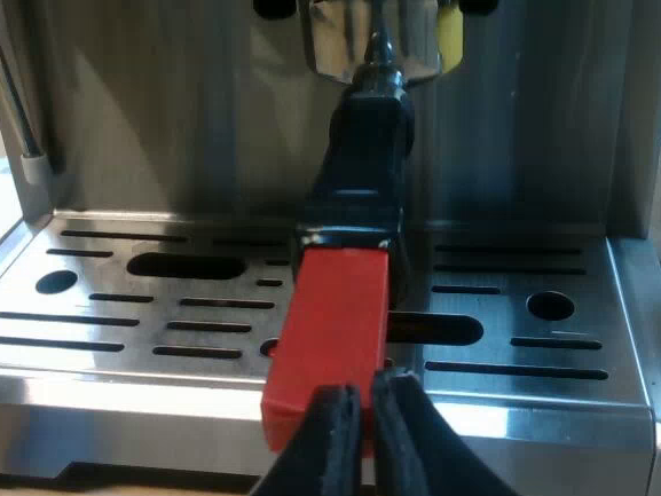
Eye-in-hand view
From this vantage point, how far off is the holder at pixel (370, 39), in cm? It's 23.0 centimeters away.
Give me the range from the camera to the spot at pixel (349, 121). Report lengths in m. Maybe 0.206 meters.
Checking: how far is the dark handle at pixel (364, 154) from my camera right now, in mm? Looks like 189 millimeters.
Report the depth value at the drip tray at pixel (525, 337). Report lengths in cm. Around 27.4 centimeters.
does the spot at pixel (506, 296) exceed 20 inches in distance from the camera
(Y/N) N
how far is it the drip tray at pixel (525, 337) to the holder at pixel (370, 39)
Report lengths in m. Roughly 0.129 meters.
